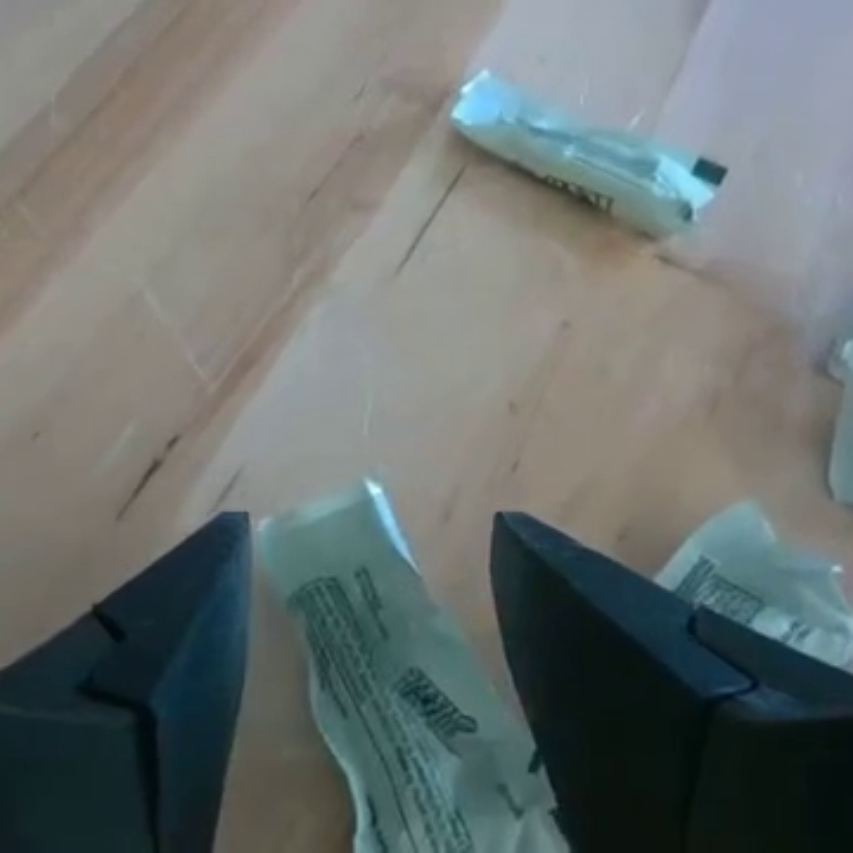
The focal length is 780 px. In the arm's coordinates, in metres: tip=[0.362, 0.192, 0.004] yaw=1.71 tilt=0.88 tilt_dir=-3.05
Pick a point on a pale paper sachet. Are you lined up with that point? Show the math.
Pale paper sachet: pixel (432, 747)
Going straight down, the gripper lands at: (390, 557)
Gap right in the picture ~ 0.007 m
Gap up in the picture ~ -0.024 m
Picture right, in the arm's axes = (cos(yaw), sin(yaw)) = (cos(1.71), sin(1.71)) = (-0.139, 0.990)
Picture up, in the arm's axes = (-sin(yaw), cos(yaw)) = (-0.990, -0.139)
Move = gap right * picture right + gap up * picture up = 0.007 * (-0.139, 0.990) + (-0.024) * (-0.990, -0.139) = (0.023, 0.010) m
Target = tip + move = (0.362, 0.192) + (0.023, 0.010) = (0.385, 0.202) m
Length of the move = sqrt(0.023**2 + 0.010**2) = 0.025 m
Lined up (within 0.02 m)? 0.025 >= 0.02, so no
